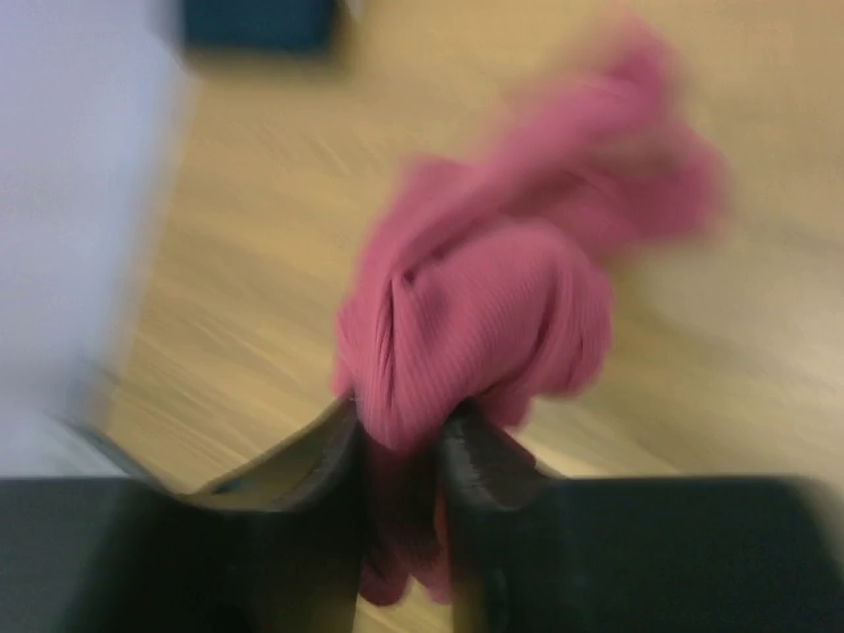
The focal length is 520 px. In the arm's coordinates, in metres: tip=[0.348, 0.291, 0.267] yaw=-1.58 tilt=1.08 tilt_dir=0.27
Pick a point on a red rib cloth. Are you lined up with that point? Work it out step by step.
Red rib cloth: pixel (479, 297)
Going straight down, the gripper lands at: (581, 389)
Offset right in the image ≈ 0.029 m (measured in the arm's xy plane; from this camera angle, the point appears left of the landing spot)
Offset up in the image ≈ 0.021 m
Image right, in the arm's axes = (cos(yaw), sin(yaw)) = (cos(-1.58), sin(-1.58)) = (-0.009, -1.000)
Image up, in the arm's axes = (-sin(yaw), cos(yaw)) = (1.000, -0.009)
Move = offset right · image right + offset up · image up = 0.029 · (-0.009, -1.000) + 0.021 · (1.000, -0.009) = (0.021, -0.029) m
New position = tip + move = (0.348, 0.291) + (0.021, -0.029) = (0.369, 0.262) m
Distance to move = √(0.021² + (-0.029)²) = 0.036 m
Lined up (within 0.02 m)? 0.036 ≥ 0.02, so no
